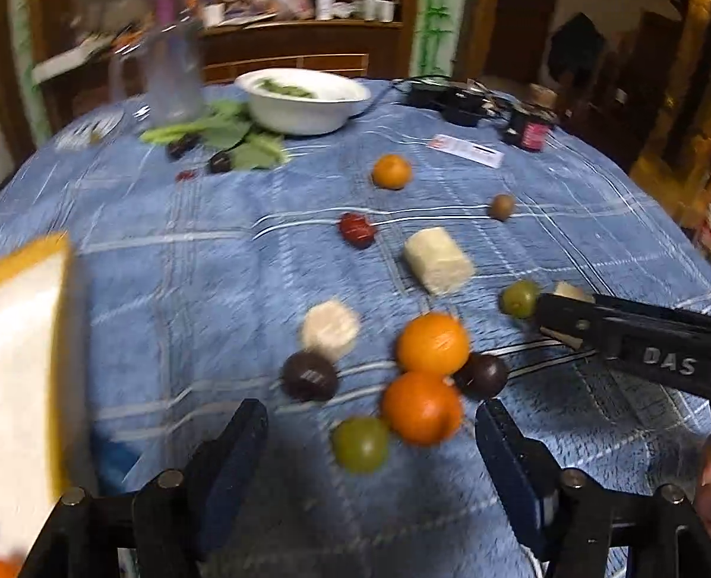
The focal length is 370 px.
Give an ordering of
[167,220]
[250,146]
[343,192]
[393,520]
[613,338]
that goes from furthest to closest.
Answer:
[250,146]
[343,192]
[167,220]
[393,520]
[613,338]

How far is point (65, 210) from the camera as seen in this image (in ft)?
0.906

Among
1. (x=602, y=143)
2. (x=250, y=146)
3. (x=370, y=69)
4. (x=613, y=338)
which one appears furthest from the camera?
(x=602, y=143)

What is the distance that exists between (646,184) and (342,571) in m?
2.748

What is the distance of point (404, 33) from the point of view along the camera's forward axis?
3.009ft

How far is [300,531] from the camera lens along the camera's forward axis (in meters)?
0.126

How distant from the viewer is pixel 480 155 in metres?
0.388

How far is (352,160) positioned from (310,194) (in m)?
0.079

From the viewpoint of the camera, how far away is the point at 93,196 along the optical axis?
294mm

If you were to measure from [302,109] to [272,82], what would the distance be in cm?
9.5

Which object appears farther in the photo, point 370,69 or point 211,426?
point 370,69

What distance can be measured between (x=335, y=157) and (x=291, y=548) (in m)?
0.326

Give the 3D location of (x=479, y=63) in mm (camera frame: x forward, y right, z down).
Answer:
(1036, 415, -786)

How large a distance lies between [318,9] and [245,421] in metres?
1.130

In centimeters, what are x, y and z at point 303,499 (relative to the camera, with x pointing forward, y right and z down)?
(13.6, -2.3, 9.0)

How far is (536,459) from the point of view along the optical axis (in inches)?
2.96

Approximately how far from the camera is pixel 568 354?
7.71 inches

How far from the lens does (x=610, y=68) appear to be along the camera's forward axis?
224.1 cm

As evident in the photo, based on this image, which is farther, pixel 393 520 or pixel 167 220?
pixel 167 220

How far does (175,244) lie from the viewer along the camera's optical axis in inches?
9.38

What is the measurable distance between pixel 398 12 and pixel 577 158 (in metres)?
0.836

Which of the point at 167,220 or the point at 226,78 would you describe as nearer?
the point at 167,220

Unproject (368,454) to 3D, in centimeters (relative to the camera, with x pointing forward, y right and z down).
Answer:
(13.9, 0.5, 6.8)
